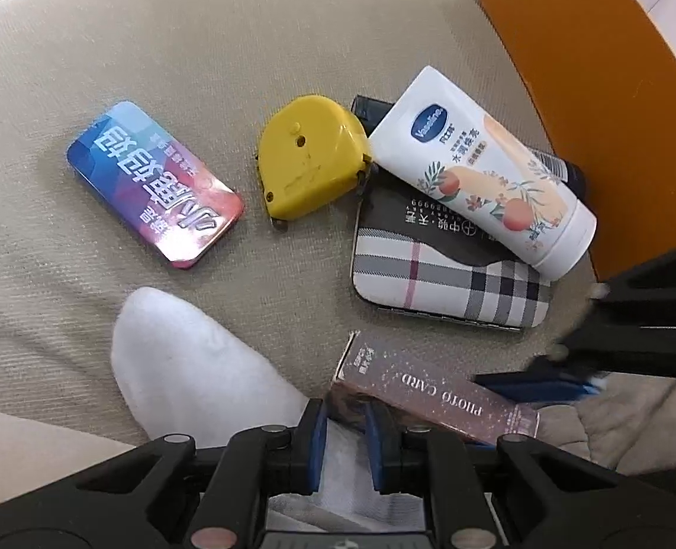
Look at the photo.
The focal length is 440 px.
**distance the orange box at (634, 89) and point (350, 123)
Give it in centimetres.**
~16.7 centimetres

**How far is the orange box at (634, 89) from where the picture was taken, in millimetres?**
~196 millimetres

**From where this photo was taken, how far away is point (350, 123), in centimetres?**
~20.3 centimetres

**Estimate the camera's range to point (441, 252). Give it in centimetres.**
~21.3 centimetres

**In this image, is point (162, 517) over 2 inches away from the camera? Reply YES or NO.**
YES

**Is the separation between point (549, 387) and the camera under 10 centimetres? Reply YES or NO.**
NO

